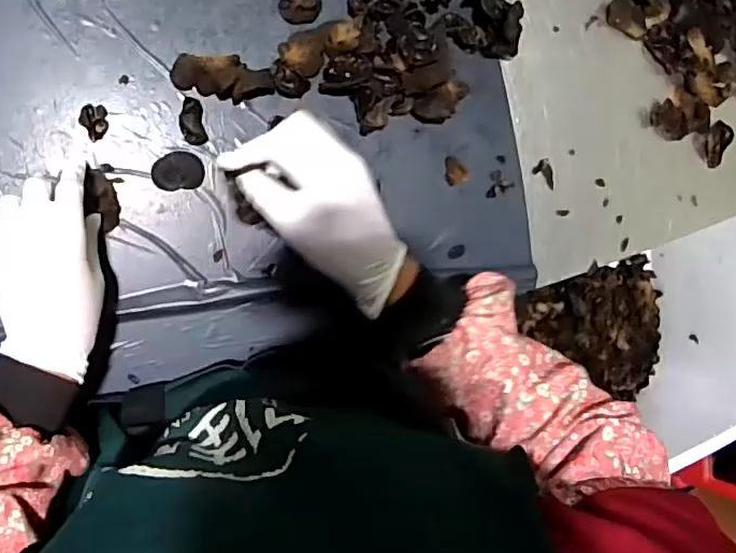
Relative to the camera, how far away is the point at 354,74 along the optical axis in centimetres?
48.8

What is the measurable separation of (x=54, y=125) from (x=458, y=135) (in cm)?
32.3

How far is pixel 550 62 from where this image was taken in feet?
1.827

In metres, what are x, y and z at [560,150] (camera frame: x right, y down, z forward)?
(0.176, -0.106, 0.567)

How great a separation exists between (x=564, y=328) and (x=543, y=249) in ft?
1.666

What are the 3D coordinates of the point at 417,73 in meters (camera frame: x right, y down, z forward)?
(0.043, -0.156, 0.498)

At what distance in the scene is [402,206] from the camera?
526mm

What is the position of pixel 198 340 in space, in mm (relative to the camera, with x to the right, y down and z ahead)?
(-129, 51, 497)

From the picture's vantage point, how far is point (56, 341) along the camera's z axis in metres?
0.384

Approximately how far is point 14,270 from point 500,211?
38.6 cm

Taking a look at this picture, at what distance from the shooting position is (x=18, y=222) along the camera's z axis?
389 mm

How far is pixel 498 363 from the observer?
409mm

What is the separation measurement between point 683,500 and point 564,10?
16.79 inches

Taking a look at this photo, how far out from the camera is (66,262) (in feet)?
1.270

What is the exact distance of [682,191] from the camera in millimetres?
620

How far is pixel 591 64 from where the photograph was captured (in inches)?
22.46
